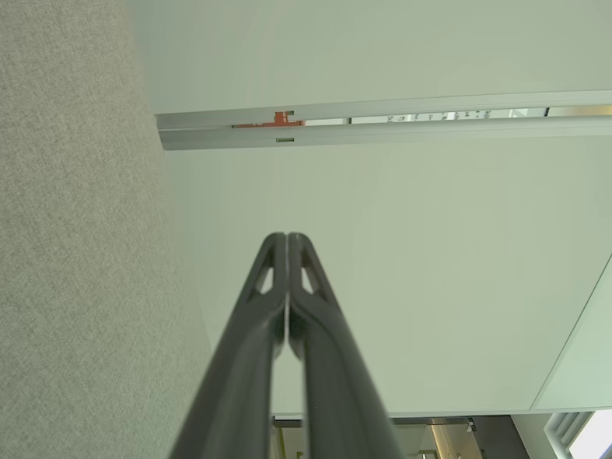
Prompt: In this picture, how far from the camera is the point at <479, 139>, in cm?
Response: Roughly 74.6 centimeters from the viewpoint.

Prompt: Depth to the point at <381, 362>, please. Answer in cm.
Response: I'd estimate 111.2 centimeters.

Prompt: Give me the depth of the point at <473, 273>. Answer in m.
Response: The point at <473, 273> sits about 0.929 meters away.

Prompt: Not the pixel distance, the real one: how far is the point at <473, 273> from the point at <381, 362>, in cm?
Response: Just about 38.0 centimeters.

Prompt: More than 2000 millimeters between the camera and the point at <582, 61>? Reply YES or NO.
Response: NO.

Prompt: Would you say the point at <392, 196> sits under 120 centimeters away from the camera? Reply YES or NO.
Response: YES.

